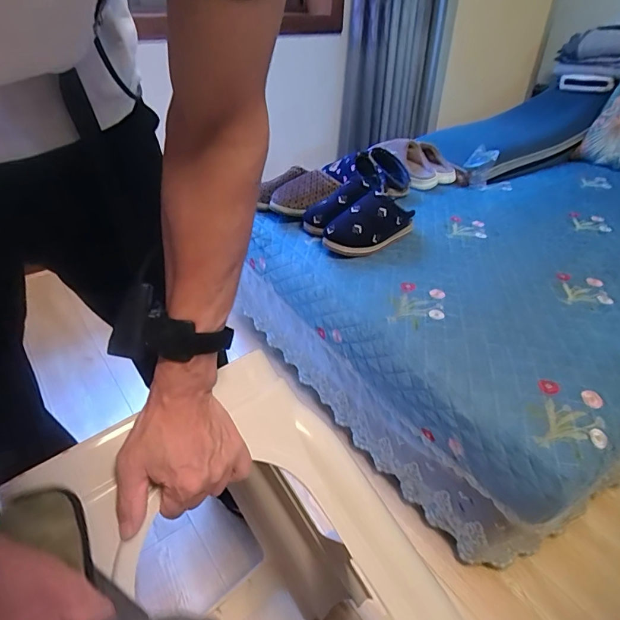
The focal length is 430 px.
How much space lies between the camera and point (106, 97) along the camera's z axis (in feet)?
1.35

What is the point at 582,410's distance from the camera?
0.67 meters

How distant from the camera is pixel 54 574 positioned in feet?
1.02

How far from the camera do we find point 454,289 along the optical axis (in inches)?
35.34

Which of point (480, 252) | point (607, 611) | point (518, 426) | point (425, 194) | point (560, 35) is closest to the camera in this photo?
point (518, 426)

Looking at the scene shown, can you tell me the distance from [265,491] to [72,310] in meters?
1.06

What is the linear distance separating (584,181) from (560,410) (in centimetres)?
129.5

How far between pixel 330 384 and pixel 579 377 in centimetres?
53.5

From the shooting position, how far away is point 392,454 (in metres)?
0.93

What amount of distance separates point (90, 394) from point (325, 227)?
0.78 metres

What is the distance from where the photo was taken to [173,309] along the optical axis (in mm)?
371

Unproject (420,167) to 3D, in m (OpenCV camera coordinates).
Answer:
(0.347, -0.448, 1.363)

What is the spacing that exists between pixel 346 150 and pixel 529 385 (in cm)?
181.6

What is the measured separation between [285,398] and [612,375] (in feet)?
1.90

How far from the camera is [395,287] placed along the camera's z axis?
0.91 meters

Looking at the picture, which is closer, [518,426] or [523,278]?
[518,426]

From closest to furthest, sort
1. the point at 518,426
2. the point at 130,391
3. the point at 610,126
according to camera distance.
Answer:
the point at 518,426 → the point at 130,391 → the point at 610,126

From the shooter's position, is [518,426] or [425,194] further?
[425,194]

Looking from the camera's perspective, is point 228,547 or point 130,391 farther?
point 130,391

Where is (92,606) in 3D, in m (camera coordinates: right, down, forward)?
(-0.160, 0.217, 0.318)

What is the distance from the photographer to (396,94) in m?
2.18

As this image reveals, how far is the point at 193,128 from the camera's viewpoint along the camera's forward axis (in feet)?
1.05

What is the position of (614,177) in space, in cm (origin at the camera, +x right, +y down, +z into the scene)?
(114.9, -50.1, 163.2)
